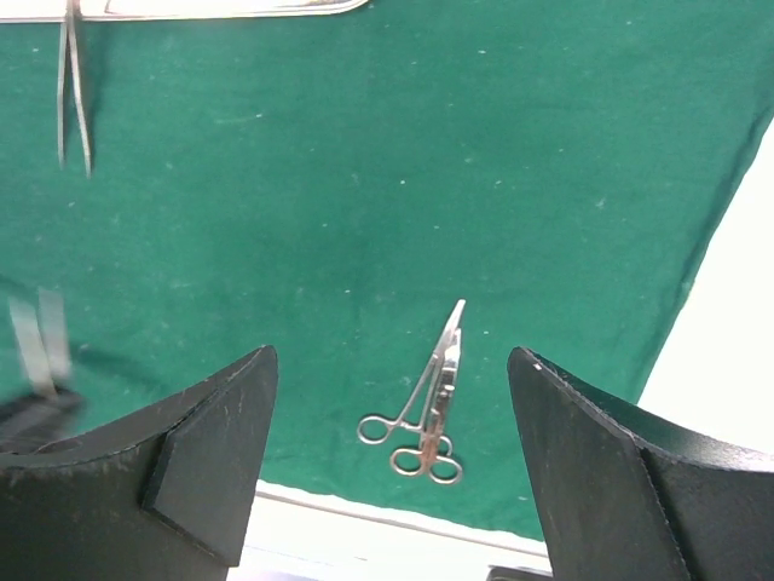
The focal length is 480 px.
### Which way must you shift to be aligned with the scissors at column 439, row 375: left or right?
right

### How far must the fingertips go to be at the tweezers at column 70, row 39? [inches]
9.5 inches

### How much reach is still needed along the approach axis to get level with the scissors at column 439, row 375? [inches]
3.1 inches

